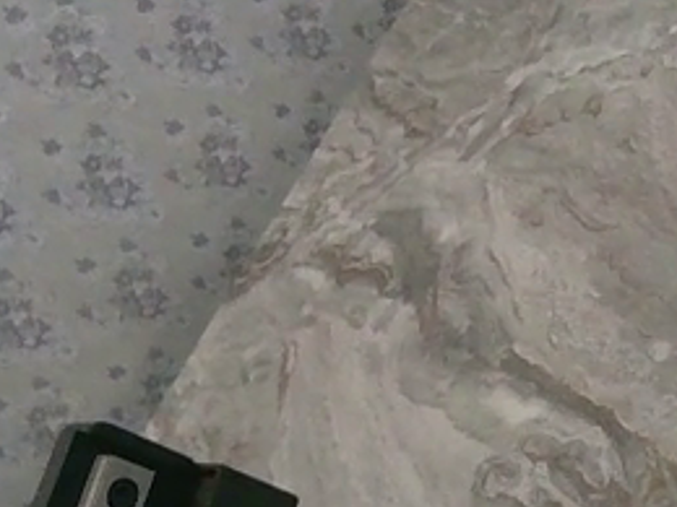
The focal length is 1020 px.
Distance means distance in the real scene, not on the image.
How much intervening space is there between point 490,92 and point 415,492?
0.836 feet

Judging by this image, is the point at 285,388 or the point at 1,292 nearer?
the point at 285,388

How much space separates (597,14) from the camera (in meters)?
0.589

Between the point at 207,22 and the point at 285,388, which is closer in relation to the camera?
the point at 285,388

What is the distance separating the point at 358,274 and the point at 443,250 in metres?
0.069

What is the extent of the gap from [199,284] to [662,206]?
391 millimetres

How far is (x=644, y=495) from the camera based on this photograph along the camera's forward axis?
41.3 cm

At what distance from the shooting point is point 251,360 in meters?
0.668

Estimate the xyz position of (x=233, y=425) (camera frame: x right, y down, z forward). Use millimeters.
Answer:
(-65, 109, 647)

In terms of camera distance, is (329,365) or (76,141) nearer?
(329,365)

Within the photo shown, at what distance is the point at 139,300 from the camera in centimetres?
75.0

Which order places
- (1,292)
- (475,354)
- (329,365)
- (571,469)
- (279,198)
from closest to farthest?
(571,469), (475,354), (329,365), (1,292), (279,198)

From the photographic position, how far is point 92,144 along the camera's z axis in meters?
0.708

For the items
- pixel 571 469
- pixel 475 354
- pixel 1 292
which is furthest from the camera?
pixel 1 292

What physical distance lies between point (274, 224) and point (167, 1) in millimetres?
167

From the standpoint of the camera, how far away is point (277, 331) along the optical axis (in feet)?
2.170

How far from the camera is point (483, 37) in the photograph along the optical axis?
660 mm

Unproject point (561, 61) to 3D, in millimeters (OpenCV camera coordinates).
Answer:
(131, -113, 592)

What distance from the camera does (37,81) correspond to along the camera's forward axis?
2.238 ft

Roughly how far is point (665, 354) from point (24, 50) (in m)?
0.450

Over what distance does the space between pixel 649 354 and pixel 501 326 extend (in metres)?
0.094

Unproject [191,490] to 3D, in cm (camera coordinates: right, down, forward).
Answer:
(-2.7, 4.4, 19.1)

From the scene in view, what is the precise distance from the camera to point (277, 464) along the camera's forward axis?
1.961ft
